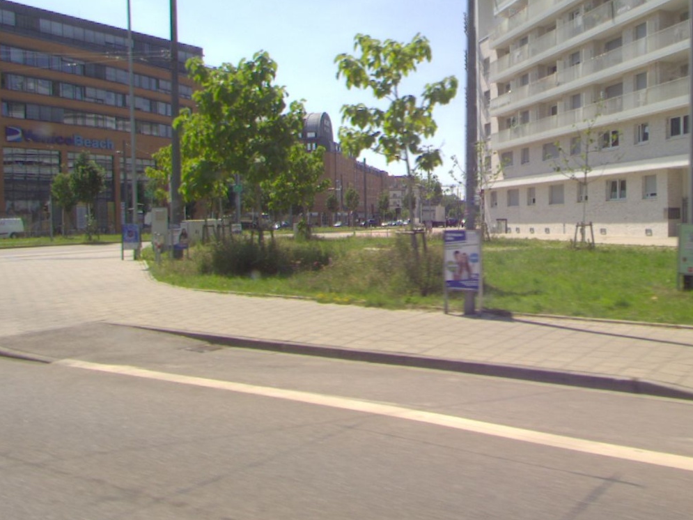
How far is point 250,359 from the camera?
345 inches

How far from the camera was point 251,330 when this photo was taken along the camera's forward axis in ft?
33.7

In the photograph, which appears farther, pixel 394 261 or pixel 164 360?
pixel 394 261

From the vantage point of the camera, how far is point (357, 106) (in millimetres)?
15307

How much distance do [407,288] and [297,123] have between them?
31.1 ft

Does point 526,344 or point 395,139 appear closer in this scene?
point 526,344

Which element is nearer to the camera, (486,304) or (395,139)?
(486,304)

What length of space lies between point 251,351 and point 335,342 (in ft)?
3.75

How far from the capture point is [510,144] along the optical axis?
174 feet

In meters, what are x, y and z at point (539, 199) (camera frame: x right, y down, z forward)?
(14.71, -4.49, 50.69)

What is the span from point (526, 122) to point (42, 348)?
46887 millimetres

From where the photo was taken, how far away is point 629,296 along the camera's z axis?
11.2 m

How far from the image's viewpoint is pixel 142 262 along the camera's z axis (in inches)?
955

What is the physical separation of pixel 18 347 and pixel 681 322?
8863mm

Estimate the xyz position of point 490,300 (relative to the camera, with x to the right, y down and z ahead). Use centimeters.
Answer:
(236, 64, 1099)

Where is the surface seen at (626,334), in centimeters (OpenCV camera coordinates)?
(357, 93, 834)

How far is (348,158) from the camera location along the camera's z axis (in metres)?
14.2

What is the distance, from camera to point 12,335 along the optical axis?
1060cm

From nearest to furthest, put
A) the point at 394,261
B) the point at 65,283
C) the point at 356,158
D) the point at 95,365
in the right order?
the point at 95,365 → the point at 394,261 → the point at 356,158 → the point at 65,283

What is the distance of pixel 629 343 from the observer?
7.83m

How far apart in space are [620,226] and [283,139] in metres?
28.0

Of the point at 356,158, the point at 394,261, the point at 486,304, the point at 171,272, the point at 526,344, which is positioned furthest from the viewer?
the point at 171,272

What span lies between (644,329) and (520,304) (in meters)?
2.30
